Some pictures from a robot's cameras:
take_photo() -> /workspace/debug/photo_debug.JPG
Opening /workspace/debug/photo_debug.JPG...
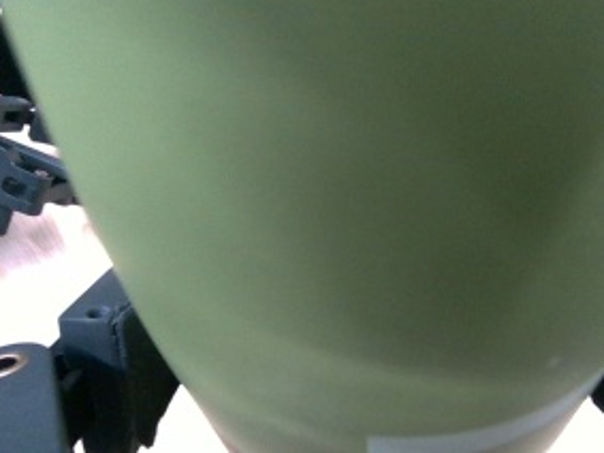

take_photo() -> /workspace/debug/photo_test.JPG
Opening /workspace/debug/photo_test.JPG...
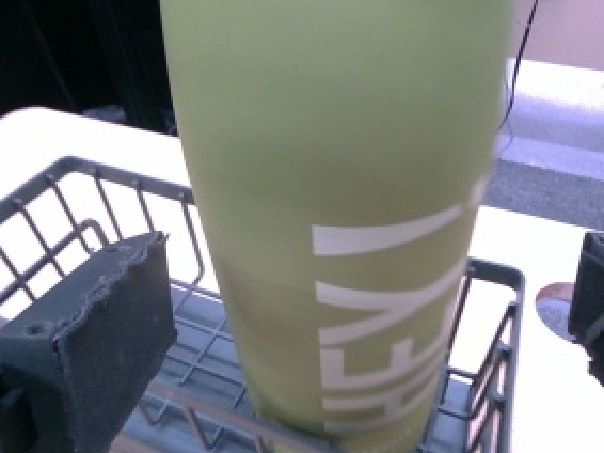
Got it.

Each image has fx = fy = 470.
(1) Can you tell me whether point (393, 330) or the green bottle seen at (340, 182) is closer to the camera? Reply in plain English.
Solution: Of the green bottle seen at (340, 182) and point (393, 330), the one nearer the lens is the green bottle seen at (340, 182).
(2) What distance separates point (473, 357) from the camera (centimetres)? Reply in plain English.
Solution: From the viewpoint of this photo, point (473, 357) is 27.5 cm away.
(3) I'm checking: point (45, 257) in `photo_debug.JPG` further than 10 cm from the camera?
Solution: Yes.
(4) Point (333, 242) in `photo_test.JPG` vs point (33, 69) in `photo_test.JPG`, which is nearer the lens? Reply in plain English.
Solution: Between point (333, 242) in `photo_test.JPG` and point (33, 69) in `photo_test.JPG`, the one closer to the camera is point (333, 242) in `photo_test.JPG`.
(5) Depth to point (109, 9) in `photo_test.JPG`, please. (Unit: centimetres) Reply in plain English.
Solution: Measured from the camera, point (109, 9) in `photo_test.JPG` is 140.0 cm away.
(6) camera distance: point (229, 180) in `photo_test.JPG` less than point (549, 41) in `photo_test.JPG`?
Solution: Yes.
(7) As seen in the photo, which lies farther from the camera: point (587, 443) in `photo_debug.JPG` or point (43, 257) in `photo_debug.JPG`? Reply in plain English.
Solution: Looking at point (587, 443) in `photo_debug.JPG` and point (43, 257) in `photo_debug.JPG`, the one further back is point (43, 257) in `photo_debug.JPG`.
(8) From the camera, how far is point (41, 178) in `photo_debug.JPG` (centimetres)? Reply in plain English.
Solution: The photo places point (41, 178) in `photo_debug.JPG` at a depth of 21.5 cm.
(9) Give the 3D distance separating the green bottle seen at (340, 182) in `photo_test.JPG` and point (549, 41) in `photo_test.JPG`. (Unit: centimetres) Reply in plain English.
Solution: The distance separating the green bottle seen at (340, 182) in `photo_test.JPG` and point (549, 41) in `photo_test.JPG` is roughly 145.4 cm.
